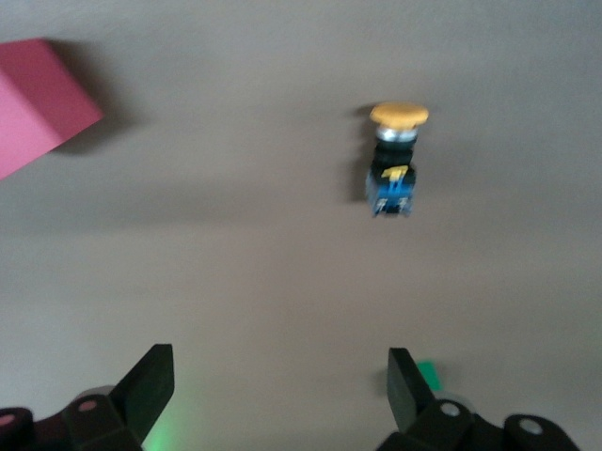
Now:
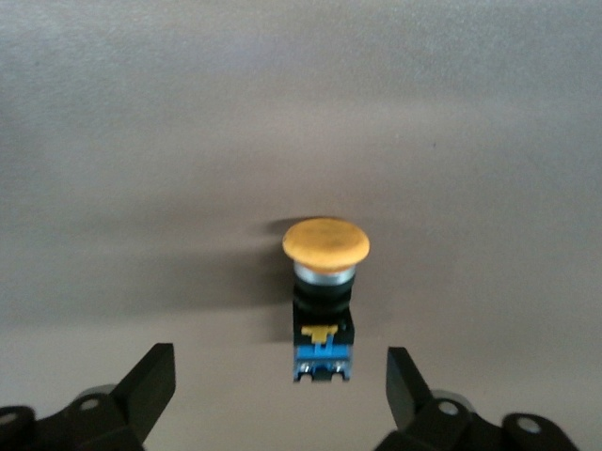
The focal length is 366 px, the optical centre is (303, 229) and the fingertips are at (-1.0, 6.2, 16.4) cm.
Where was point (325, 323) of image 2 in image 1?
[397, 168]
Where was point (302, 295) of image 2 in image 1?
[380, 151]
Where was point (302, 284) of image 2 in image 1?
[380, 142]
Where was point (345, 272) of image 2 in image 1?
[410, 132]
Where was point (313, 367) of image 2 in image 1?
[386, 205]
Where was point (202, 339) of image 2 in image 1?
[303, 199]
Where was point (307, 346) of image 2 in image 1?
[384, 185]
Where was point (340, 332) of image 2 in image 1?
[408, 172]
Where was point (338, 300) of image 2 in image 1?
[405, 152]
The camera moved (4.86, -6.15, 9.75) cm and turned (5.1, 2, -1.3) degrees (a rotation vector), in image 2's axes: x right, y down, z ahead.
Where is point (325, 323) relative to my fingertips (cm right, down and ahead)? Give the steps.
In image 1: (397, 168)
Lens distortion: small
Without the rotation = (397, 168) rotated by (-5.1, -2, 1.3) degrees = (384, 203)
Parallax in y = 203 - 323 = -120 px
Pixels from centre = 203 - 229 = -26 px
Depth = (focal length * move down - pixels from centre * move ahead) / parallax = (366 * (-6.15) - (-26) * 9.75) / (-120) = (-2250.9 - (-253.5)) / (-120) = -1997.4 / (-120) = 16.6 cm
Right of the camera = (x - centre x) * depth / focal length = (325 - 303) * 16.6 / 366 = 1.0 cm
Down from the camera = (y - centre y) * depth / focal length = (323 - 229) * 16.6 / 366 = 4.3 cm
Offset = (right, down, depth) - fingertips = (1.0, 4.3, 16.6) - (-1.0, 6.2, 16.4) = (2.0, -1.9, 0.2) cm
Between the fingers? no
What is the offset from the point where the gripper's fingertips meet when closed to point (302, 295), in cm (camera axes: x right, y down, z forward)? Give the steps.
In image 1: (380, 151)
Lens distortion: small
Without the rotation = (380, 151) rotated by (-5.1, -2, 1.3) degrees = (367, 186)
Parallax in y = 186 - 295 = -109 px
Pixels from centre = 186 - 229 = -43 px
Depth = (focal length * move down - pixels from centre * move ahead) / parallax = (366 * (-6.15) - (-43) * 9.75) / (-109) = (-2250.9 - (-419.25)) / (-109) = -1831.65 / (-109) = 16.8 cm
Right of the camera = (x - centre x) * depth / focal length = (302 - 303) * 16.8 / 366 = 0.0 cm
Down from the camera = (y - centre y) * depth / focal length = (295 - 229) * 16.8 / 366 = 3.0 cm
Offset = (right, down, depth) - fingertips = (0.0, 3.0, 16.8) - (-1.0, 6.2, 16.4) = (1.0, -3.2, 0.4) cm
Between the fingers? no
